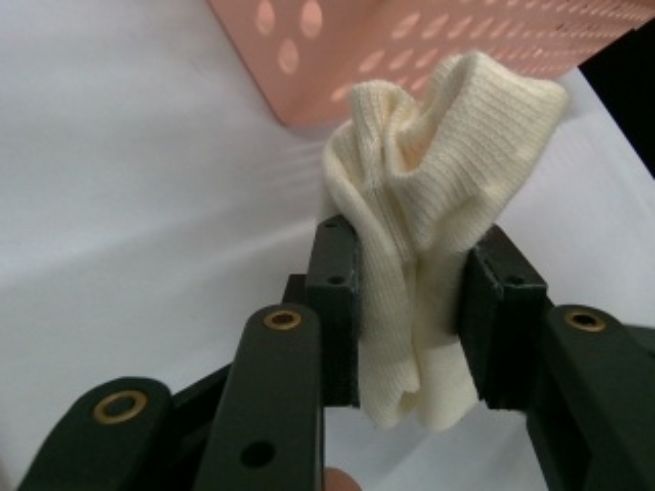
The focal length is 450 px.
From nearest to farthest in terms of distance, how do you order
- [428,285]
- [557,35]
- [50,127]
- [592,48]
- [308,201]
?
[428,285]
[50,127]
[308,201]
[557,35]
[592,48]

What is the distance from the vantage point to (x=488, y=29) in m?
0.155

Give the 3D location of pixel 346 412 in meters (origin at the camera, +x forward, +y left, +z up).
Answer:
(0.128, -0.006, -0.048)

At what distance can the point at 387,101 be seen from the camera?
0.307 ft

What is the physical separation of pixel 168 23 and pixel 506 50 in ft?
0.448

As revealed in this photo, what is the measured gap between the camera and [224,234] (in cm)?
13.0

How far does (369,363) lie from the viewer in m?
0.097

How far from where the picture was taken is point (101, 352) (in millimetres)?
103

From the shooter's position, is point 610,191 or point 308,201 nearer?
point 308,201

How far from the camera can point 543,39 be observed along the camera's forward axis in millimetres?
202

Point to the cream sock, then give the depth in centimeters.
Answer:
(426,205), 8.6 centimeters

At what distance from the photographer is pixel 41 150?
0.372 feet

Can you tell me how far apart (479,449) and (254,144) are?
127mm

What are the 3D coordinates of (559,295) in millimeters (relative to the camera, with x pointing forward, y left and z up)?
(209, -114, -25)

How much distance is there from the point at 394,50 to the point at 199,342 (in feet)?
0.333

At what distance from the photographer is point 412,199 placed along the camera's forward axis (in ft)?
0.286

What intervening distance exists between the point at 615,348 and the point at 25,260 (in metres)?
0.116

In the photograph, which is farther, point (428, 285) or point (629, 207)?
point (629, 207)
